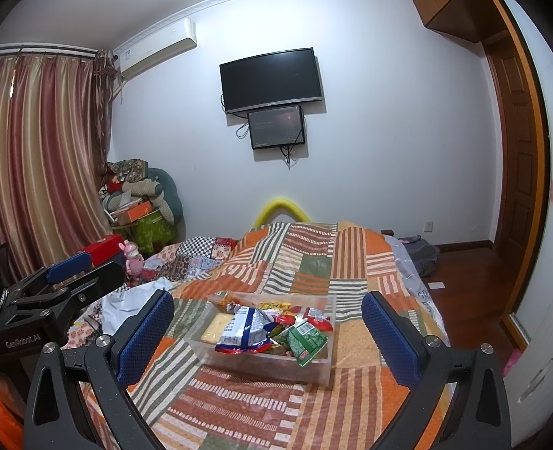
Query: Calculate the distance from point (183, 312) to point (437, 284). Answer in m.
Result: 1.653 m.
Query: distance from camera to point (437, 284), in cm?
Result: 130.8 cm.
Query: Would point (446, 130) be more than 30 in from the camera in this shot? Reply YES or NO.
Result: YES.
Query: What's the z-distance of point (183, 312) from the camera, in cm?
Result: 50.9 cm.
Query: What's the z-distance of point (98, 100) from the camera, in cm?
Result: 141.3 cm.
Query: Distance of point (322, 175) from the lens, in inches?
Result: 65.4 in.
